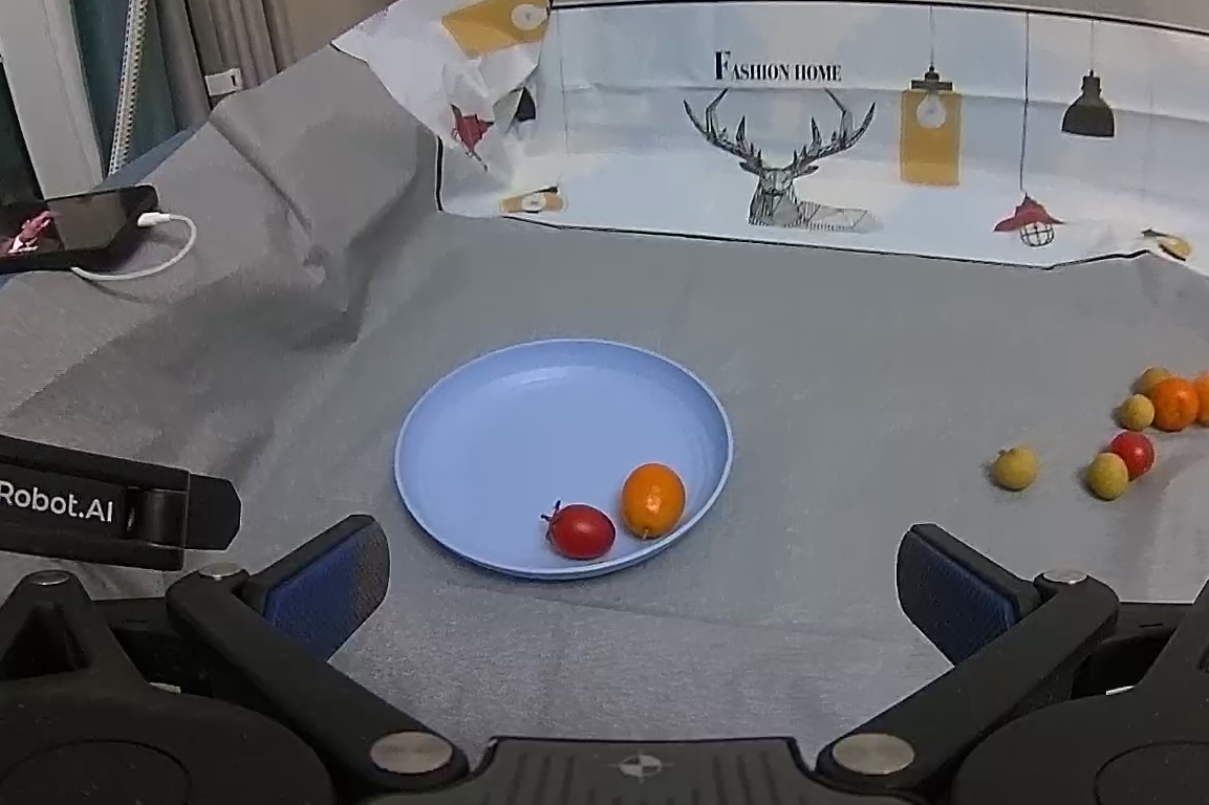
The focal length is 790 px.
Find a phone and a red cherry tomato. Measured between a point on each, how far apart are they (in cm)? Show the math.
Phone: at (94, 226), depth ≈ 38.7 cm
Red cherry tomato: at (578, 529), depth ≈ 38.9 cm
Gap in the image plane ≈ 34.1 cm
Depth gap = 38.9 - 38.7 = 0.2 cm
Distance = √(gap in the image plane² + depth gap²) = √(34.1² + 0.2²) = 34.1 cm
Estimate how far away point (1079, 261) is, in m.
0.601
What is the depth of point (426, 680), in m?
0.343
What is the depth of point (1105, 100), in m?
0.640
